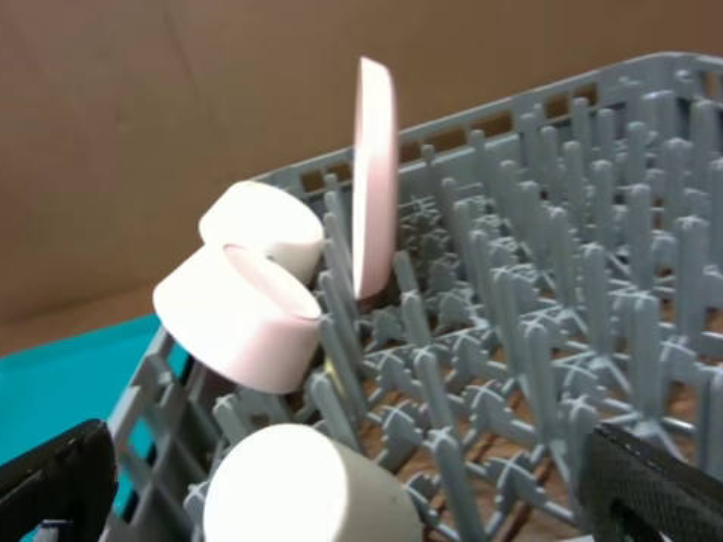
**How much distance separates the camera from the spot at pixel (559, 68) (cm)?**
53.9

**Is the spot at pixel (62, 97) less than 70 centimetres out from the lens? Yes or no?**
yes

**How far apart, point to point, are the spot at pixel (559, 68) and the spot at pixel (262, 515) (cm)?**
54.3

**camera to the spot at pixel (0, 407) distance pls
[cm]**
48.9

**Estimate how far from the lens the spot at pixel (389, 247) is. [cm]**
31.8

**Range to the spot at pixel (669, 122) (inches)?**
19.6

